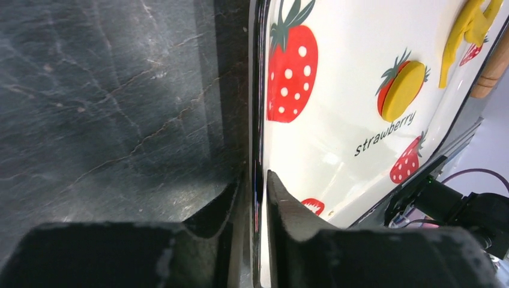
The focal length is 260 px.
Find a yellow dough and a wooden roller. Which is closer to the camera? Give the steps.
Yellow dough: pixel (405, 87), depth ≈ 21.4 cm
Wooden roller: pixel (497, 64), depth ≈ 32.9 cm
Depths: 21.4 < 32.9
Closer: yellow dough
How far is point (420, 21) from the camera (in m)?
0.188
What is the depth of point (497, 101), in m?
0.585
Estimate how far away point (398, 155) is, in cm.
31.4
